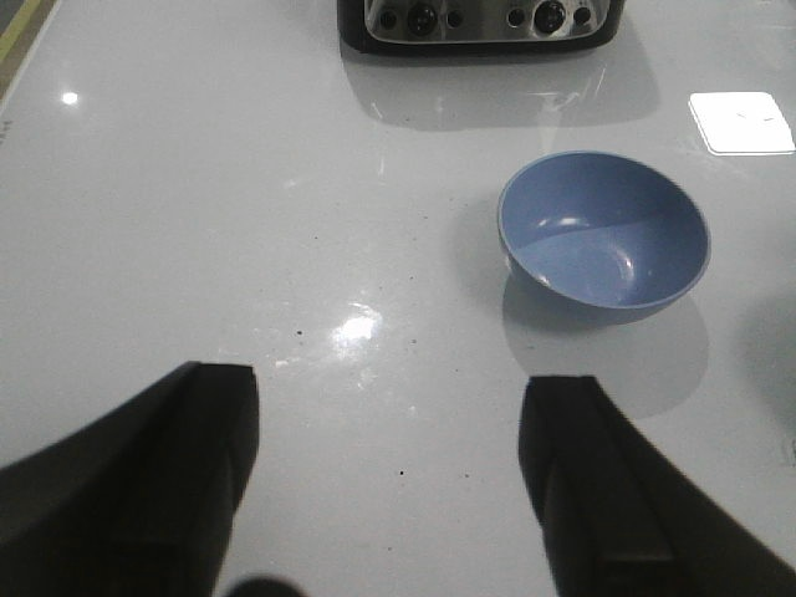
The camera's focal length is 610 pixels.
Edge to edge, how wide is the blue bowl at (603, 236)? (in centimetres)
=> 13.2
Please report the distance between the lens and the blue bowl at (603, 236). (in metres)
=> 0.456
